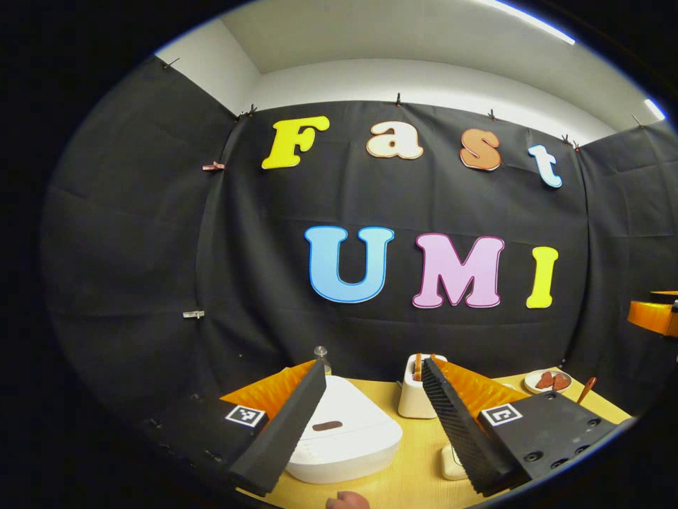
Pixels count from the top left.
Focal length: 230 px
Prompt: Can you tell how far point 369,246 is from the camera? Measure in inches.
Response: About 31.6 inches from the camera.

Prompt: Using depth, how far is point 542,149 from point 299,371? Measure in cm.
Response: Looks like 128.3 centimetres.

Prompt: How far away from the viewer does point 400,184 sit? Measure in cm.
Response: Somewhere near 79.7 centimetres.

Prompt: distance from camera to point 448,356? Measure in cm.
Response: Roughly 70.8 centimetres from the viewpoint.

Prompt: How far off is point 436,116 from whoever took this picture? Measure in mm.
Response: Roughly 780 millimetres.

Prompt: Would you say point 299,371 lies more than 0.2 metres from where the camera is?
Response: no

